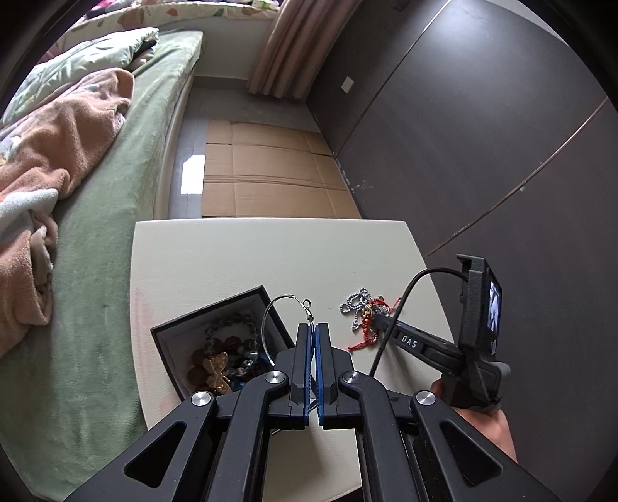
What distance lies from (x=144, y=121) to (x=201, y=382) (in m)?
0.452

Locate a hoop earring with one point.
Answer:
(278, 317)

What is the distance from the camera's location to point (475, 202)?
0.565 metres

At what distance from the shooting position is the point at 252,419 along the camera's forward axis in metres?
0.058

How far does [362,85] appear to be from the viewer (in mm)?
906

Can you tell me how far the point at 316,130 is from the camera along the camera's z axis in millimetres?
1279

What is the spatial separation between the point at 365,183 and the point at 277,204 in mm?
413

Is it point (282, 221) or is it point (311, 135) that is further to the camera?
point (311, 135)

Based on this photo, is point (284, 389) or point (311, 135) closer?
point (284, 389)

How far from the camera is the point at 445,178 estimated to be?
64.9cm

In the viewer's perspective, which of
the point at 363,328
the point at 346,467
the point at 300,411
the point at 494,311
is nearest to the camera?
the point at 300,411

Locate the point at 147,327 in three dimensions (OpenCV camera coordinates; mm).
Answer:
(-159, 57, 187)

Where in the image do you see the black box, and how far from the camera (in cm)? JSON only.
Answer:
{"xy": [216, 313], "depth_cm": 18.8}

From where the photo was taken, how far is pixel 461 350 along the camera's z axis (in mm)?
152

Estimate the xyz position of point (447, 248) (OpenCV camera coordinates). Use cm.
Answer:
(44.0, -6.4, 67.7)

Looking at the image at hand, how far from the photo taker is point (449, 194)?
25.42 inches

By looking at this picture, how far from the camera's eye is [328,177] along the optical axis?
1095mm

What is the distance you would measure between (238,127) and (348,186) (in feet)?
2.138

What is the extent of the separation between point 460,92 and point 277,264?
2.679ft
